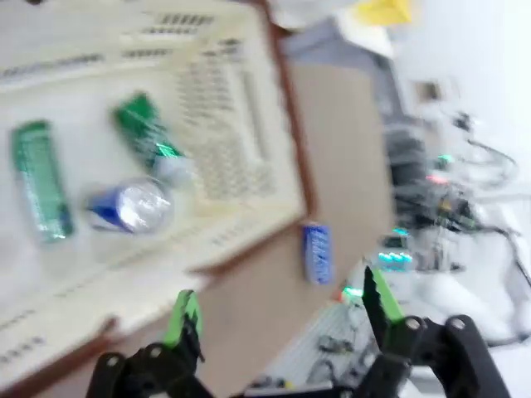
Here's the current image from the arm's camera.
(1) If someone at the camera is told to take the rightmost of the two, which do they pick, the blue can located at <319, 273> or the green can located at <36, 162>?
Solution: the blue can
(2) Is the claim 'the green can located at <36, 162> is nearer the camera than the blue can located at <319, 273>' true?
Solution: yes
(3) Does the part of the basket located at <76, 55> fall inside the left half of the frame?
Solution: yes
(4) Which way would you flick the blue can located at <319, 273>, left or right from the camera's view, to shrink its gap to the green can located at <36, 162>?
Solution: left
(5) Would the part of the basket located at <76, 55> survive a crop that discards the right half of the image?
Solution: yes
